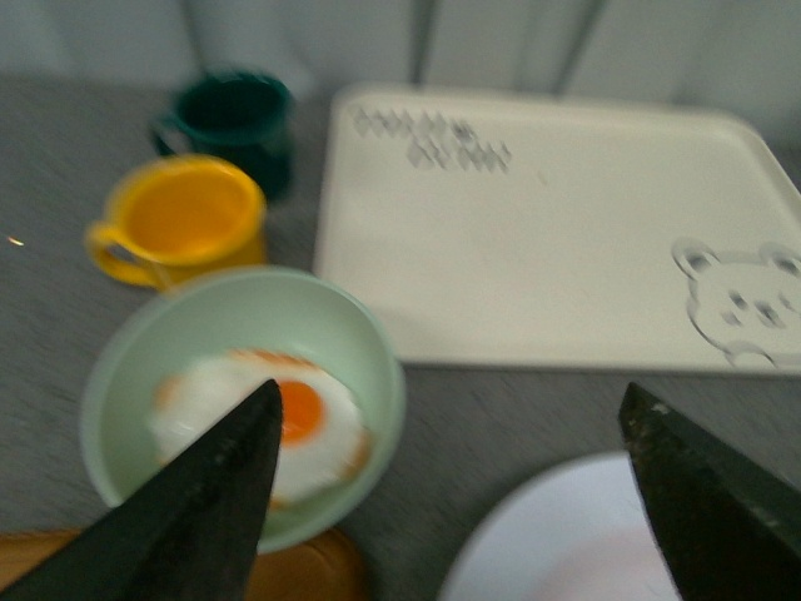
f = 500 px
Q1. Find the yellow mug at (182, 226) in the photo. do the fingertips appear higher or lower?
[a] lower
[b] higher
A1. [a] lower

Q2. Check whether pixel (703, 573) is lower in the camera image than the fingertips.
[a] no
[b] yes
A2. [b] yes

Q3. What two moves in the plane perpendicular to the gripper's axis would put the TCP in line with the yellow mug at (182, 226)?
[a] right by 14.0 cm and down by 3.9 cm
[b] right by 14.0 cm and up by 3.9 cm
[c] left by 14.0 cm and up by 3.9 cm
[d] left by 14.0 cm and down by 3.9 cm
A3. [d] left by 14.0 cm and down by 3.9 cm

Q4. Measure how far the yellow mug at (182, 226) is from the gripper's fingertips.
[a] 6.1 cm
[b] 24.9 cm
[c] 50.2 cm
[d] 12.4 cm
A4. [b] 24.9 cm

